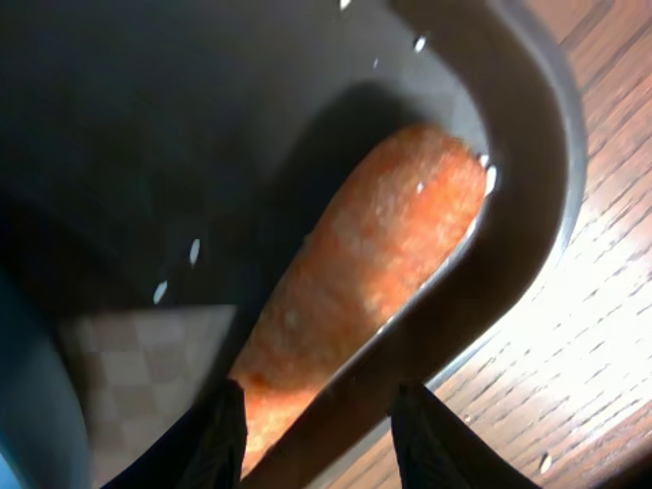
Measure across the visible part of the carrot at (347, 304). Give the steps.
True size ≈ 2.5 cm
Edge pixels: (294, 258), (378, 330)
Apparent size = sqrt((378 - 294)^2 + (330 - 258)^2) = 111 px
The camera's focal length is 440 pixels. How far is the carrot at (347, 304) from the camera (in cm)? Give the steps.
Distance = focal length * true size / apparent size = 440 * 2.5 / 111 = 9.9 cm
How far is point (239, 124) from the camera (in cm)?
10.3
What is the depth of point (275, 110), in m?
0.102
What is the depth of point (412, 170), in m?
0.084
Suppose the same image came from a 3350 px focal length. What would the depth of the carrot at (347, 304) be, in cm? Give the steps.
Distance = focal length * true size / apparent size = 3350 * 2.5 / 111 = 75.5 cm
